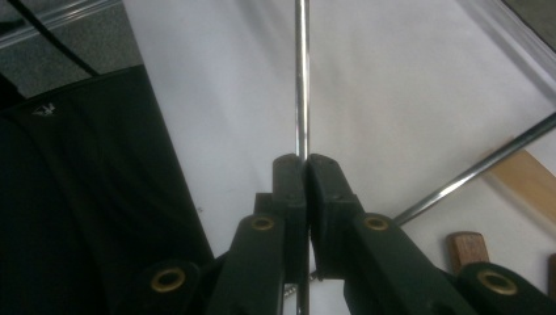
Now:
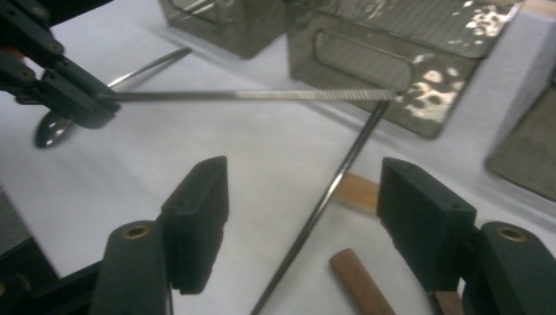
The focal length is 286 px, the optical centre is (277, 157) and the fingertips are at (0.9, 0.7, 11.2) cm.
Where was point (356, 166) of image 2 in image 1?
[537, 144]
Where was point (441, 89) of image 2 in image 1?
out of view
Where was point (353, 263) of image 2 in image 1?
[480, 252]
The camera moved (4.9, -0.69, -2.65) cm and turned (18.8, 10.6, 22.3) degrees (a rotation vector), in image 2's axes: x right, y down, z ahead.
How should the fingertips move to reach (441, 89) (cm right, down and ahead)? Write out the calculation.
Match in image 1: out of view, so can't triangulate
Depth by eye ≈ 19.3 cm
Right of the camera = (x - centre x) · depth / focal length = (441 - 277) · 19.3 / 286 = 11.1 cm
Down from the camera = (y - centre y) · depth / focal length = (89 - 157) · 19.3 / 286 = -4.6 cm
Offset = (right, down, depth) - fingertips = (11.1, -4.6, 19.3) - (0.9, 0.7, 11.2) = (10.2, -5.3, 8.1) cm
Between the fingers? no
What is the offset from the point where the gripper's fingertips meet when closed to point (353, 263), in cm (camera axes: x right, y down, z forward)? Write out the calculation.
Match in image 1: (480, 252)
Lens distortion: small
With the camera's turn undone = (480, 252) rotated by (-18.8, -10.6, -22.3) degrees = (466, 269)
Shift in x = 466 - 353 = 113 px
Pixels from centre = 466 - 277 = 189 px
Depth = (focal length · move right - pixels from centre · move ahead) / shift = (286 · 4.9 - 189 · (-2.65)) / 113 = (1401.4 - (-500.85)) / 113 = 1902.25 / 113 = 16.8 cm
Right of the camera = (x - centre x) · depth / focal length = (353 - 277) · 16.8 / 286 = 4.5 cm
Down from the camera = (y - centre y) · depth / focal length = (263 - 157) · 16.8 / 286 = 6.2 cm
Offset = (right, down, depth) - fingertips = (4.5, 6.2, 16.8) - (0.9, 0.7, 11.2) = (3.6, 5.5, 5.6) cm
Between the fingers? no
